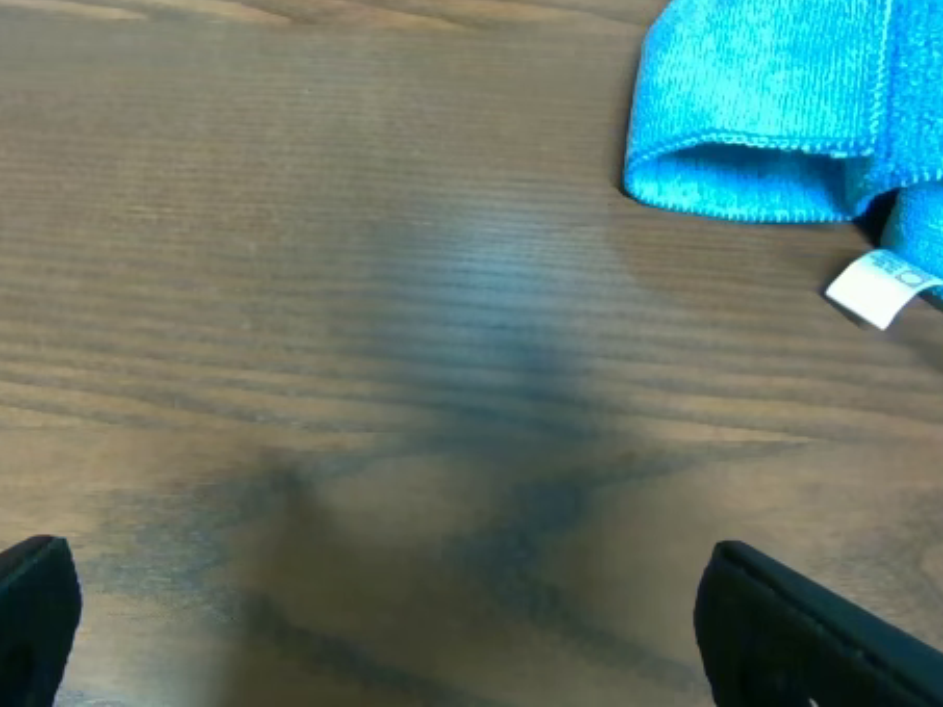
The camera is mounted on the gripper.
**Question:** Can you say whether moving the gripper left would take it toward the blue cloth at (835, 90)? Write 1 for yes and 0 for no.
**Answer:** 0

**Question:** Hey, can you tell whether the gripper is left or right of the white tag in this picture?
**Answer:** left

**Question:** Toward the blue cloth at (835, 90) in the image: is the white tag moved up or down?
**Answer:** up

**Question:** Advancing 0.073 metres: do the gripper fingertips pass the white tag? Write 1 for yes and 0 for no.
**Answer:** 0

